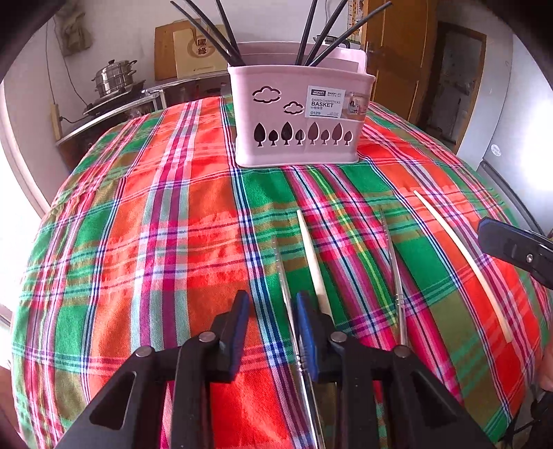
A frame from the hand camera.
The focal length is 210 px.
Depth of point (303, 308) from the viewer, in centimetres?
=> Point (303, 308) has a depth from the camera of 9.5 centimetres.
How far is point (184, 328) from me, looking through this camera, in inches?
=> Point (184, 328) appears at a camera distance of 4.4 inches.
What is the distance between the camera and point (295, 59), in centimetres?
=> Point (295, 59) has a depth from the camera of 16.4 centimetres.
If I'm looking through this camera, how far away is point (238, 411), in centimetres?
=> Point (238, 411) appears at a camera distance of 8.5 centimetres.
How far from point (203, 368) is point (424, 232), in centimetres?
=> The distance from point (424, 232) to point (203, 368) is 20.2 centimetres.
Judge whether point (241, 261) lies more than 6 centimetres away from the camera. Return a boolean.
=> True
